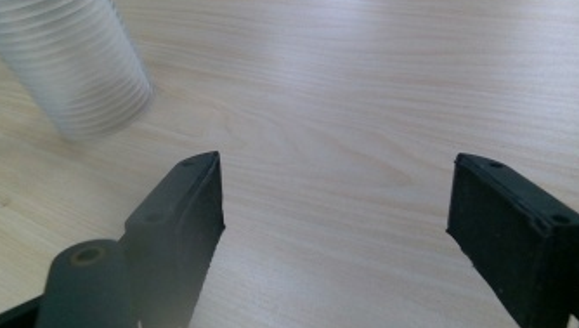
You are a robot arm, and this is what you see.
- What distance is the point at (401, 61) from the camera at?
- Around 25.2cm.
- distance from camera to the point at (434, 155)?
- Estimated at 19.3cm.
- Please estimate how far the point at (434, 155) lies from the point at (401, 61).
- Roughly 8.8cm in a straight line.
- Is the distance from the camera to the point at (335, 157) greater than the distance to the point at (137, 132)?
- Nope.
